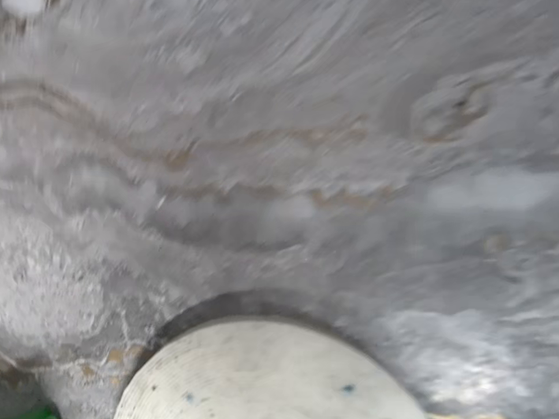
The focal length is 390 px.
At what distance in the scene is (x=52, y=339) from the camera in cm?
14.4

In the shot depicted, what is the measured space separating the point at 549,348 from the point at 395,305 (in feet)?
0.139

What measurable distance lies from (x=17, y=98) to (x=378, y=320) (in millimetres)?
161

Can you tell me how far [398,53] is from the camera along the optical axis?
0.142m

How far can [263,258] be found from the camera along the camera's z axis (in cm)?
14.3

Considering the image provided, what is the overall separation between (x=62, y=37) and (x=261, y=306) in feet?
0.413

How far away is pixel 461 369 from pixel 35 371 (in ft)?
0.530

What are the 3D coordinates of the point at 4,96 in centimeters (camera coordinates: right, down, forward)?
(-11.6, -4.6, 14.5)

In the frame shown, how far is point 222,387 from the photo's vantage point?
13.3cm

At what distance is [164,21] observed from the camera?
0.144 metres

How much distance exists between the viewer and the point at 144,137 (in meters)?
0.144

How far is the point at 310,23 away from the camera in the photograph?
14.3 centimetres

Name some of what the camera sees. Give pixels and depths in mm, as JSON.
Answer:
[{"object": "white tape roll", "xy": [287, 386], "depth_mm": 133}]

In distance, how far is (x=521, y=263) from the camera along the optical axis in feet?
0.464

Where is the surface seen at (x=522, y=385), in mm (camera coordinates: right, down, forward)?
(71, 51, 141)
